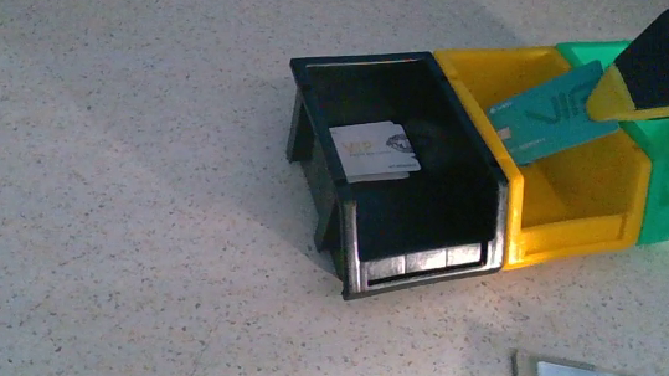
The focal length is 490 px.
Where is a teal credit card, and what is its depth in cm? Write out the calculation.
Location: (543, 122)
Opposite edges: (542, 84), (567, 147)
Apparent size = sqrt((567 - 542)**2 + (147 - 84)**2) = 68 px
True size ~ 5.3 cm
Depth = focal length * true size / apparent size = 490 * 5.3 / 68 = 38.2 cm
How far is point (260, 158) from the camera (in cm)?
41.4
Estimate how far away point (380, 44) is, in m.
0.523
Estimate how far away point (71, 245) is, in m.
0.348
